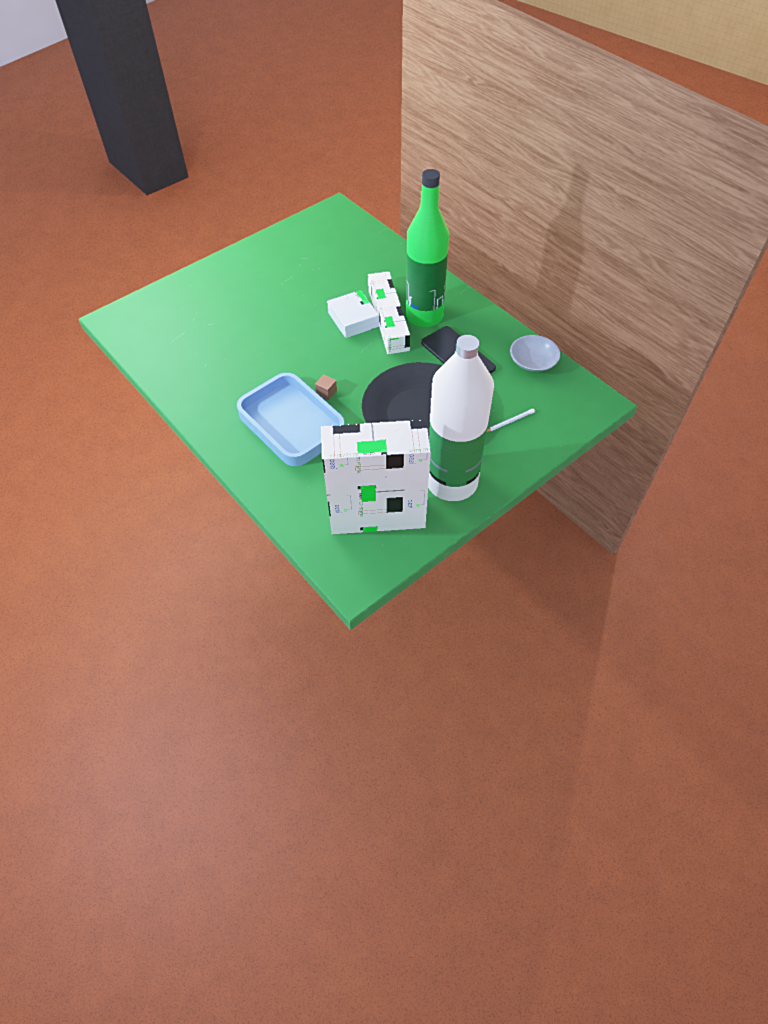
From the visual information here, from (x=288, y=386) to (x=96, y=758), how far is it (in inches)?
39.80

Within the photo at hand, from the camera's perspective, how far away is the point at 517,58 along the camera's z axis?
137.6 cm

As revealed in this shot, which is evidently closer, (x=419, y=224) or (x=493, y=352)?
(x=419, y=224)

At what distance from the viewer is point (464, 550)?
2.029 metres

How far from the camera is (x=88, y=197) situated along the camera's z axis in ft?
9.776

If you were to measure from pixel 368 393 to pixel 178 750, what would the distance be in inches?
38.65

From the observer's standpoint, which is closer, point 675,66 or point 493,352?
point 493,352

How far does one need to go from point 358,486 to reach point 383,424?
0.326ft

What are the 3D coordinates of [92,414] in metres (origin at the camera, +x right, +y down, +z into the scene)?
(-0.920, -0.308, 2.322)

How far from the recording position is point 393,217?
113.66 inches

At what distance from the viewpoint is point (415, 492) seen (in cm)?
111.2

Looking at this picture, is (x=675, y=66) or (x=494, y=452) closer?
(x=494, y=452)

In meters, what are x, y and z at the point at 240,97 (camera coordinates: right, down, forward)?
(-0.666, -1.925, 3.415)

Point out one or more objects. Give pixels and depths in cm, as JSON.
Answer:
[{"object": "box", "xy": [353, 314], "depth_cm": 144.1}]

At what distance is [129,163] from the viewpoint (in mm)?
2932

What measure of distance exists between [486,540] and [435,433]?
0.976 meters

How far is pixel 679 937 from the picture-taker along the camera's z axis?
1507 millimetres

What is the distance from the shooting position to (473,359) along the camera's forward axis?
1002 millimetres
